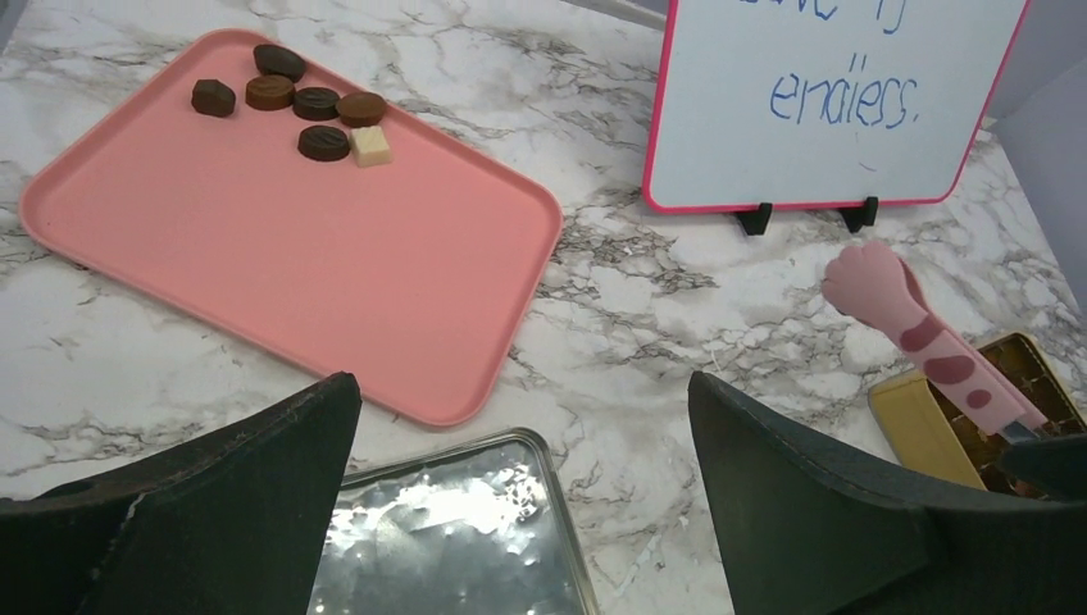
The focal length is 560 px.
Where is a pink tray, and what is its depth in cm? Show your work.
Pixel: (368, 268)
Opposite edges: (105, 119), (523, 315)
Size in pixels = √((523 - 105)² + (315 - 119)²) = 462 px
Real size ≈ 30.9 cm
Distance from the camera = focal length · real size / size in pixels = 560 · 30.9 / 462 = 37.5 cm
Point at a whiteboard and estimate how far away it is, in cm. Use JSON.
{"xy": [824, 92], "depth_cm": 49.9}
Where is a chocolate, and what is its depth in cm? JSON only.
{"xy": [213, 95], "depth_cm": 38.5}
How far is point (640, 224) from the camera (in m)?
0.501
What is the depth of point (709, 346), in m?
0.471
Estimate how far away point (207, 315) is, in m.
0.341
